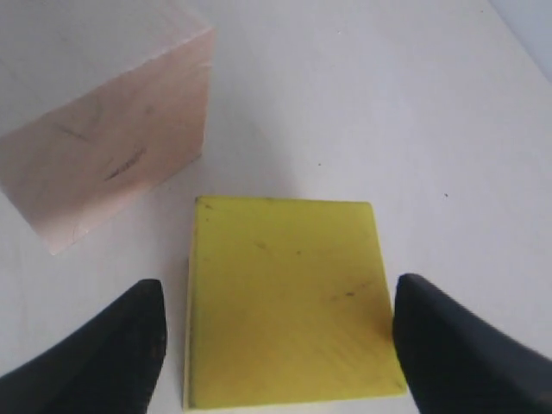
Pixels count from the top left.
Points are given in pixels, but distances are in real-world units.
[INFO] straight-line distance point [67, 181] to point [457, 360]: 12.7 centimetres
[INFO] point [316, 333] depth (from camera): 11.5 centimetres
[INFO] point [340, 319] camera distance: 11.8 centimetres
[INFO] larger camera distance point [67, 181] or point [457, 360]: point [67, 181]
[INFO] range to point [200, 29]: 13.7 centimetres
[INFO] point [218, 201] depth (from camera): 12.8 centimetres
[INFO] lens-to-point [326, 264] distance: 12.5 centimetres
